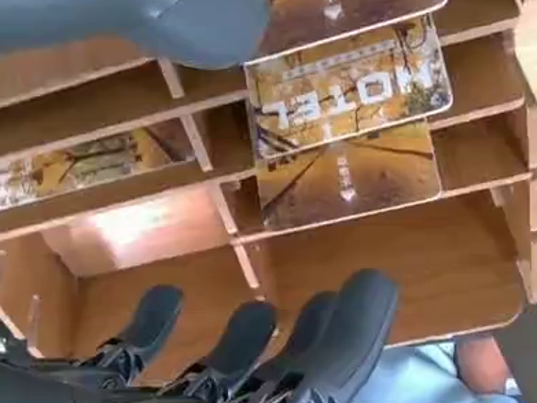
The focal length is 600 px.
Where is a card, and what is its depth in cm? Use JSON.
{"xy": [364, 83], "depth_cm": 16.8}
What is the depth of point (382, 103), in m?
0.17
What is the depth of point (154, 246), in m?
0.28
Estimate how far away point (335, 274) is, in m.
0.26
